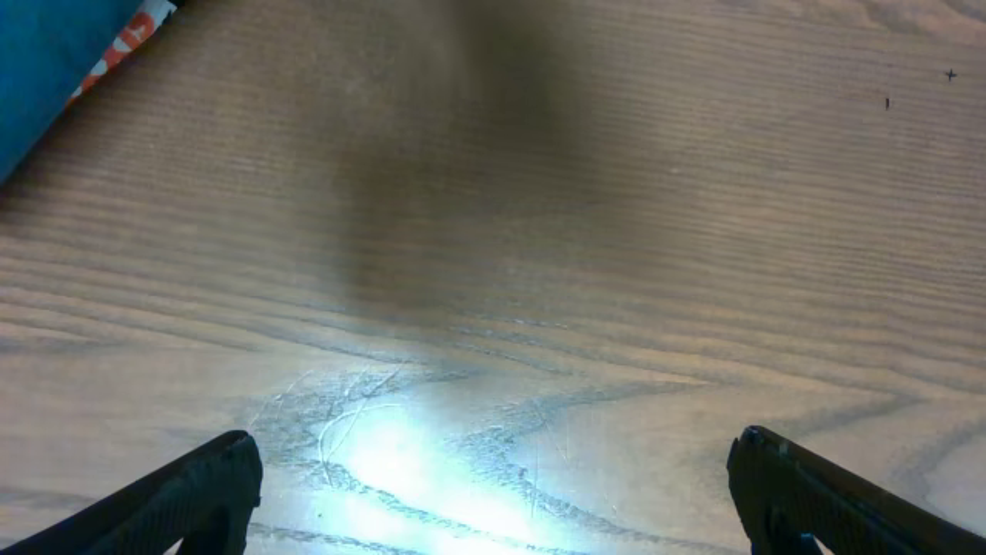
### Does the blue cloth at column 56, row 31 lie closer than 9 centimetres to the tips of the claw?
no

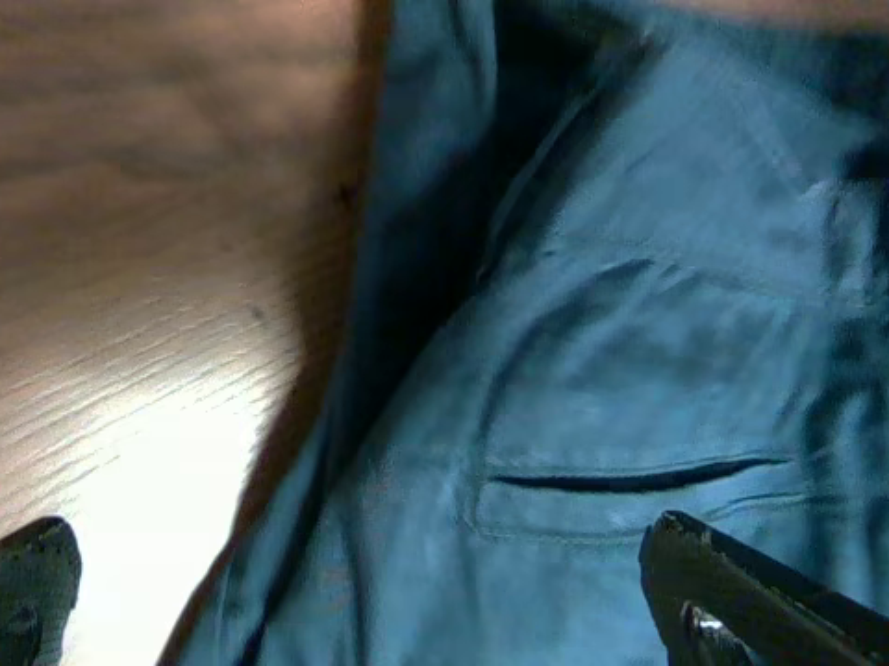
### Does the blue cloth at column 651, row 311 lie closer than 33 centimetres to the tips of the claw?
yes

